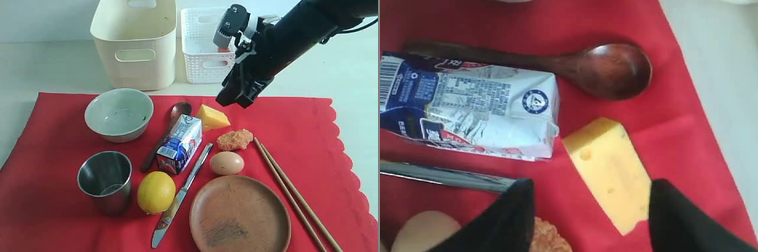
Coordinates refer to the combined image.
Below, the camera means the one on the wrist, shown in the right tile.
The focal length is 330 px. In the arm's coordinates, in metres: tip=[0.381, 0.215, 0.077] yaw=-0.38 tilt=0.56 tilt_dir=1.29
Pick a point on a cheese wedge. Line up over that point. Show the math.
Cheese wedge: at (608, 170)
Spot straight below the gripper: (597, 194)
Gap right in the picture ≈ 0.007 m
Gap up in the picture ≈ 0.013 m
Picture right, in the arm's axes = (cos(yaw), sin(yaw)) = (cos(-0.38), sin(-0.38)) = (0.929, -0.371)
Picture up, in the arm's axes = (-sin(yaw), cos(yaw)) = (0.371, 0.929)
Move = gap right · picture right + gap up · picture up = 0.007 · (0.929, -0.371) + 0.013 · (0.371, 0.929) = (0.011, 0.009) m
Goal = tip + move = (0.381, 0.215) + (0.011, 0.009) = (0.392, 0.224) m
Distance to move = √(0.011² + 0.009²) = 0.014 m
Lined up already (within 0.02 m)? 0.014 < 0.02, so yes
